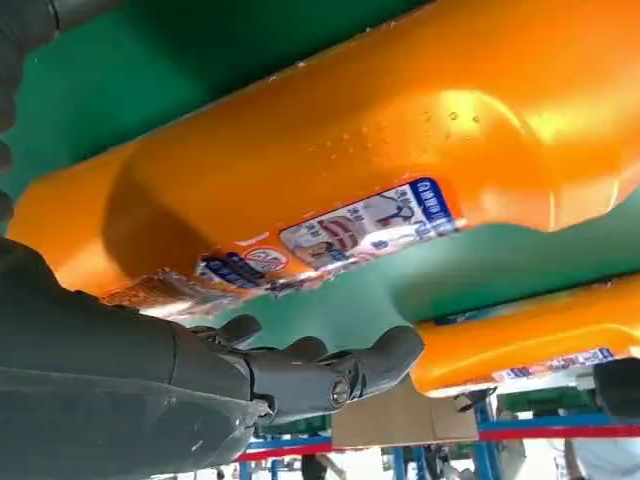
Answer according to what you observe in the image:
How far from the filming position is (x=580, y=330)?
1.171 feet

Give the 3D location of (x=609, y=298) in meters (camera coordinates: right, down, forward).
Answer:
(0.237, 0.048, 0.357)

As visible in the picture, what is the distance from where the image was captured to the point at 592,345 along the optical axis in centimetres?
35.7

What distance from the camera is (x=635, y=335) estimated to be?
34.3 cm

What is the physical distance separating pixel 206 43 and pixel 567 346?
364 millimetres

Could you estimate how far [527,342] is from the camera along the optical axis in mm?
375

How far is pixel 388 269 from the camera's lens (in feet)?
1.07

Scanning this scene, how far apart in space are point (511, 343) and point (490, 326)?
24 millimetres

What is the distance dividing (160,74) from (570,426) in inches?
82.08

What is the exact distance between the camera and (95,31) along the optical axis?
0.434 feet

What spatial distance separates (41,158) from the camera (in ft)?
0.62

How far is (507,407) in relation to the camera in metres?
1.86

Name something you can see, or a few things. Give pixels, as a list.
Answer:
- orange bottle [384, 150]

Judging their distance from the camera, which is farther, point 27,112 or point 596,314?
point 596,314

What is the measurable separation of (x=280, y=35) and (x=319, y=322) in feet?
1.13

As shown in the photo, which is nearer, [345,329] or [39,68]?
[39,68]

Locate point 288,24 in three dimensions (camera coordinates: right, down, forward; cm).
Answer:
(-1.0, -6.7, 13.4)
